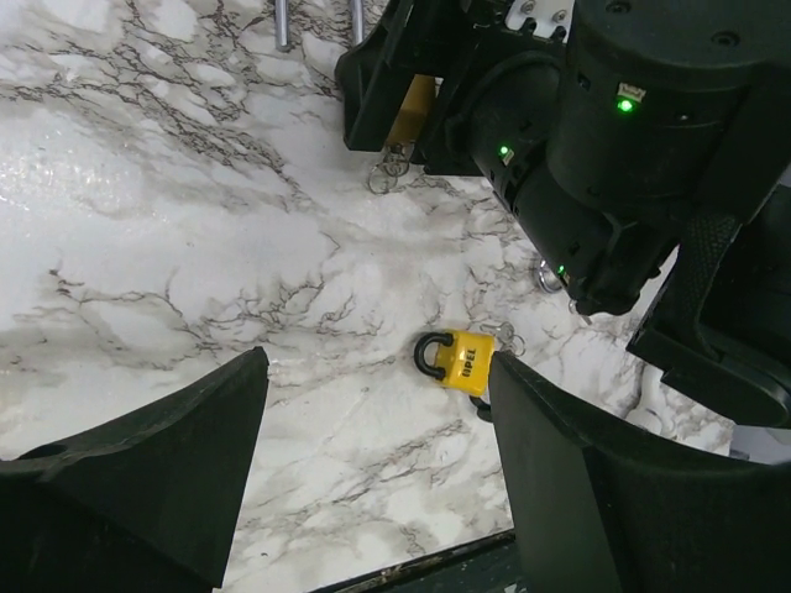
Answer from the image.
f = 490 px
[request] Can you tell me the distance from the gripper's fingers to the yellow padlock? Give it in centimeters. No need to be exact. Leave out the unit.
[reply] 23
